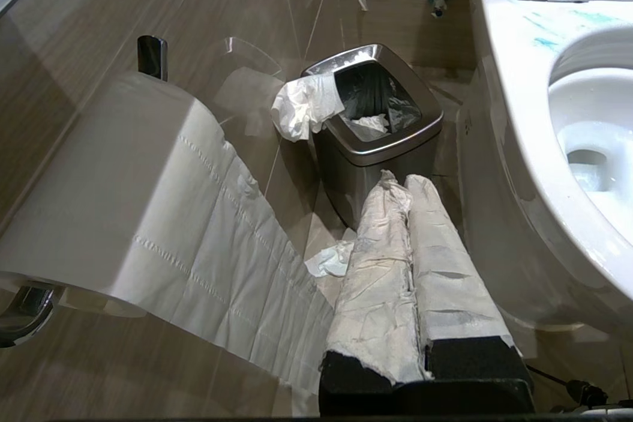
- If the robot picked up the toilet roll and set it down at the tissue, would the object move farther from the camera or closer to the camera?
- Farther.
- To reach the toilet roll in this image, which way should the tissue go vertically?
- Down.
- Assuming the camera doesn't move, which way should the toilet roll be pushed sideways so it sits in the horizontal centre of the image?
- Right.
